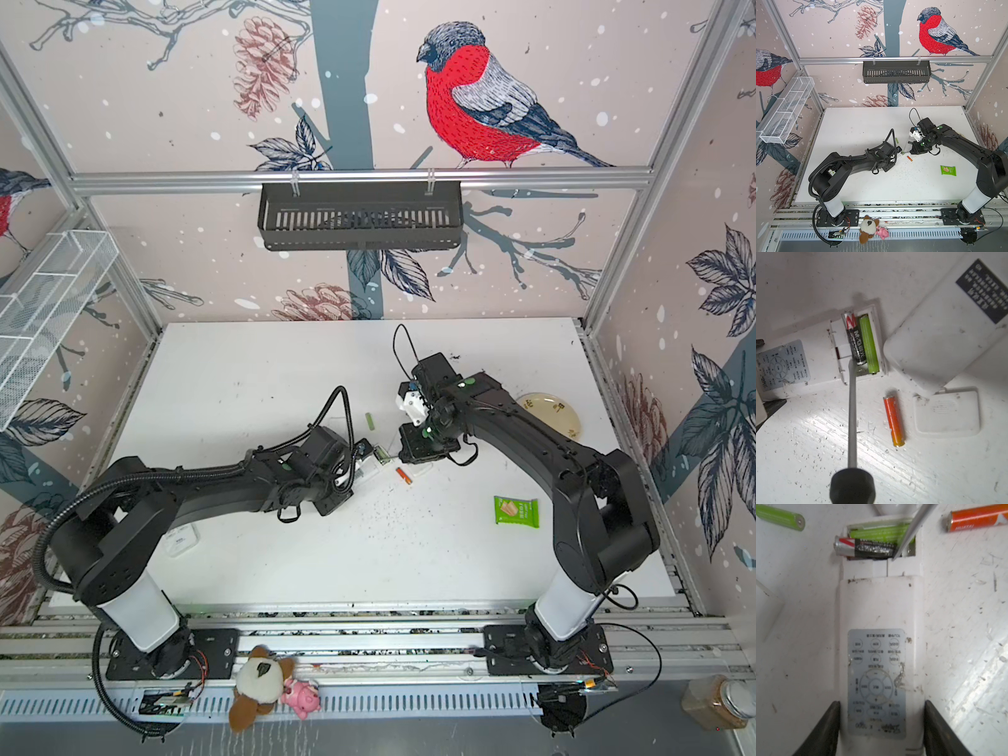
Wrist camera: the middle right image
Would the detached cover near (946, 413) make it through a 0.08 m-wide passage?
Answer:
Yes.
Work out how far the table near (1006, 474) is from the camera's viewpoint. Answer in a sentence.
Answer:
The camera is 0.163 m from the table near (1006, 474).
